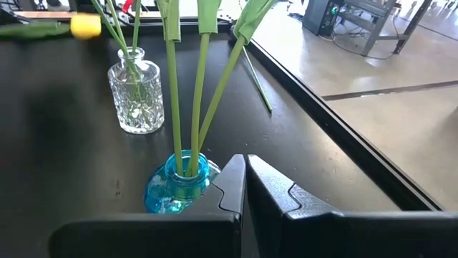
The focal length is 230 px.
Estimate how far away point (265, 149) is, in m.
0.327
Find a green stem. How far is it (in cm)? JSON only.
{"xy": [205, 36], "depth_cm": 13.8}
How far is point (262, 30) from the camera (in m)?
3.070
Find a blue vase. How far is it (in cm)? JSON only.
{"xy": [174, 190], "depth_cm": 15.5}
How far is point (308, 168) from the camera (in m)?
0.308
